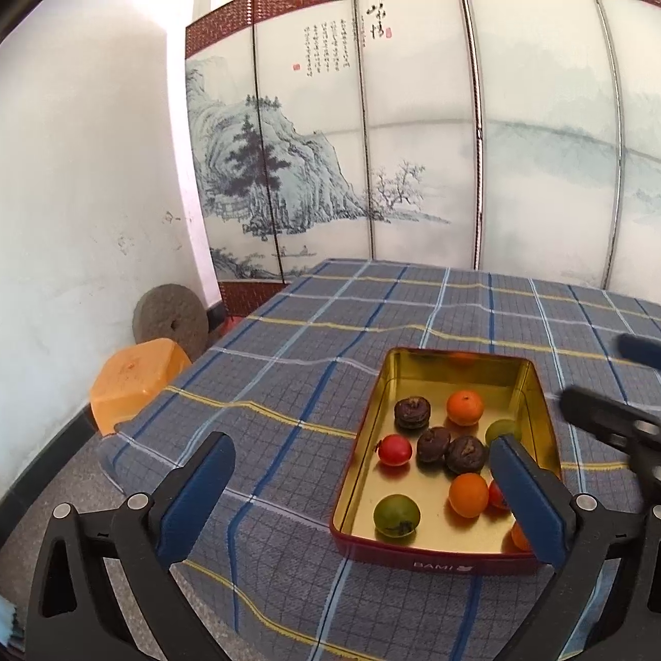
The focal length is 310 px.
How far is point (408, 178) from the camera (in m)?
1.045
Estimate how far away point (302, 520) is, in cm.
24.0
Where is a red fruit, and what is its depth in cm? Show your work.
Location: (394, 450)
Endpoints: (378, 456), (410, 444)
Size in the image = √((410 − 378)² + (456 − 444)²) = 34 px
Actual size ≈ 3.2 cm
Depth = focal length × actual size / size in the image = 310 × 3.2 / 34 = 29.2 cm
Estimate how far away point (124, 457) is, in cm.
29.1
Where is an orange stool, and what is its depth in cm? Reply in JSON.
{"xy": [137, 372], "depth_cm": 72.1}
